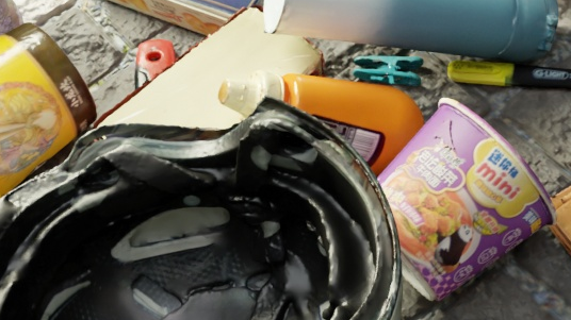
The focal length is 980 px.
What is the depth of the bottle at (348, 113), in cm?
68.0
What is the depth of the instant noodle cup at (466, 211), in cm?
64.4
